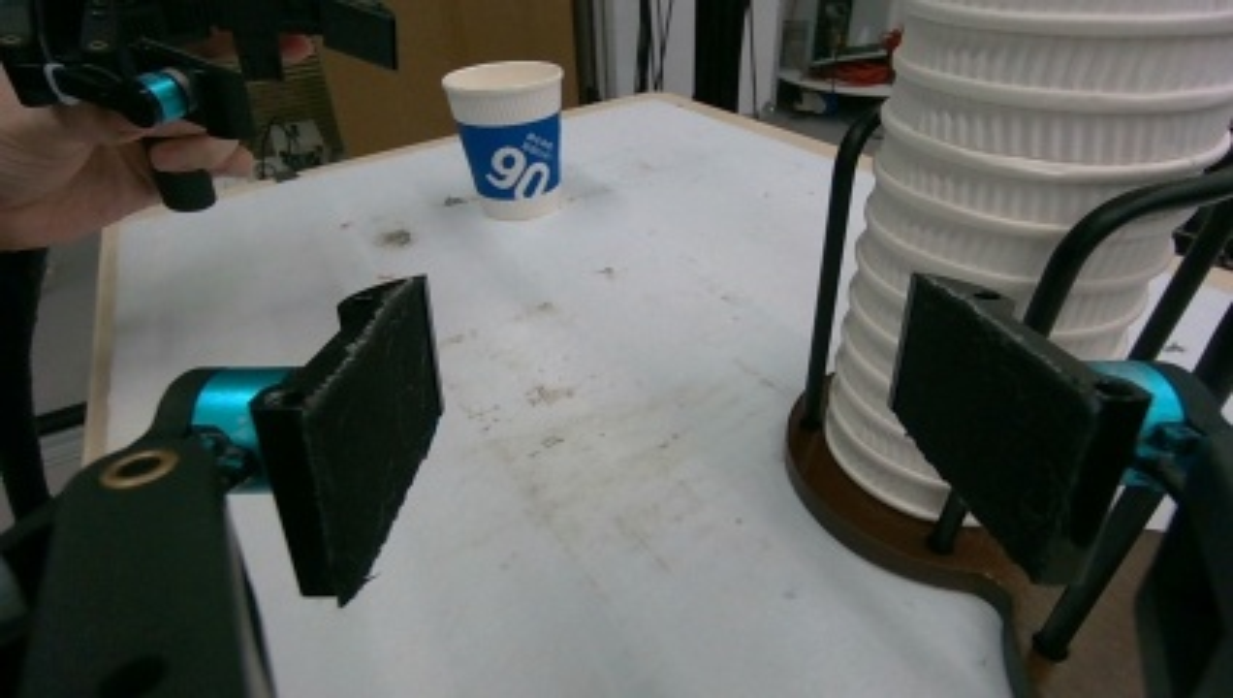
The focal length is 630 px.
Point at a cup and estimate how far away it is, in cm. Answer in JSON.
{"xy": [501, 94], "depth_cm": 39.0}
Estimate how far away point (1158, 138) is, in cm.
13.3
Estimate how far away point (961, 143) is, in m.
0.150
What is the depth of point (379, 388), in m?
0.086
